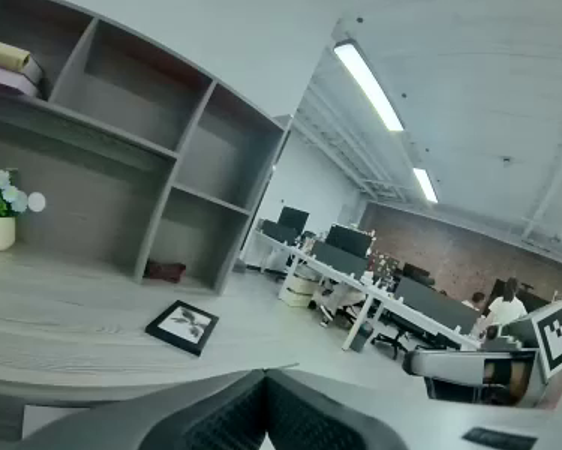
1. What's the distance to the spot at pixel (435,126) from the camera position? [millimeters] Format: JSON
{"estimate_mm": 2598}
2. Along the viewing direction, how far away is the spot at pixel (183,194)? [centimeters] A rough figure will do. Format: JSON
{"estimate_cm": 67}
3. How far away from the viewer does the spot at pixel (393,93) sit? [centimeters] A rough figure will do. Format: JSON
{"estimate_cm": 243}
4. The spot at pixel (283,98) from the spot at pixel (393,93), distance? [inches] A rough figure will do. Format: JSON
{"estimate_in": 94}
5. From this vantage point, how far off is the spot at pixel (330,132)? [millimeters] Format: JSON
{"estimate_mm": 4003}
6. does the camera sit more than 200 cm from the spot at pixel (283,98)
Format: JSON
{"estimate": false}
